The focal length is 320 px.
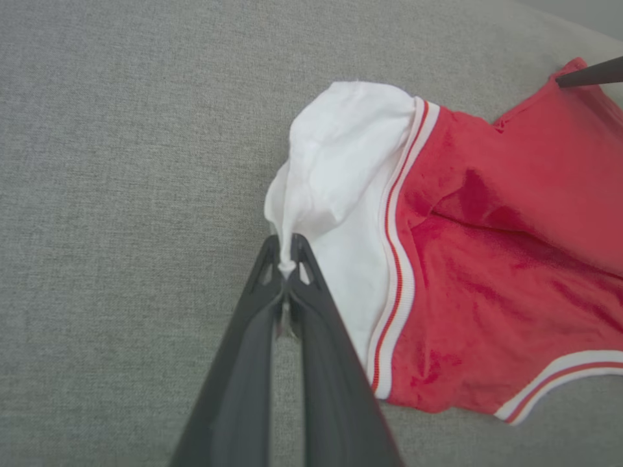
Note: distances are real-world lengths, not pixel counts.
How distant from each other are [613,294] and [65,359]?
0.315 metres

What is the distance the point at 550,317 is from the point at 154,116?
24.6 centimetres

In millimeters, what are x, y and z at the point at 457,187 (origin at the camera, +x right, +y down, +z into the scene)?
(83, -27, 190)

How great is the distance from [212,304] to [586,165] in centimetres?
30.2

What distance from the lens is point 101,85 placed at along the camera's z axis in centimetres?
15.2

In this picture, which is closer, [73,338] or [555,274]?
[73,338]

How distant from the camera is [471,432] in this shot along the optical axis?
16.9cm

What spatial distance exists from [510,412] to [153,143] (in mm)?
227

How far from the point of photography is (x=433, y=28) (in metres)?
0.273

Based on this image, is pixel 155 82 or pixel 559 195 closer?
pixel 155 82

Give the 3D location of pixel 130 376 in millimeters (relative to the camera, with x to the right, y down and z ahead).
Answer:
(-74, 59, 122)

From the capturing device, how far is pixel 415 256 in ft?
0.578

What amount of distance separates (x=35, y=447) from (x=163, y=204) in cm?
10.9

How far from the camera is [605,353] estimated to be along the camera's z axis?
204mm

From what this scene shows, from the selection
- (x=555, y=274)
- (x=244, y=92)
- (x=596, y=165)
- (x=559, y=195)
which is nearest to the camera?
(x=244, y=92)

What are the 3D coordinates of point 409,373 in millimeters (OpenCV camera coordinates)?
(47, 67, 160)

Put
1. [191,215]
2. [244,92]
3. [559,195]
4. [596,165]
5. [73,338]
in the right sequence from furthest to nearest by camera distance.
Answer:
[596,165]
[559,195]
[244,92]
[191,215]
[73,338]

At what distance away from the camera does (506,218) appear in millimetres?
199

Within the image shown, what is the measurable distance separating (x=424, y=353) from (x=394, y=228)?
64 mm

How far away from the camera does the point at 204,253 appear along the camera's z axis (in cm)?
14.5

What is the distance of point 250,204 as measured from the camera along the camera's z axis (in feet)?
0.524

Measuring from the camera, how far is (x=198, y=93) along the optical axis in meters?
0.170

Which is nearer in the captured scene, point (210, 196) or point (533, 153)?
point (210, 196)
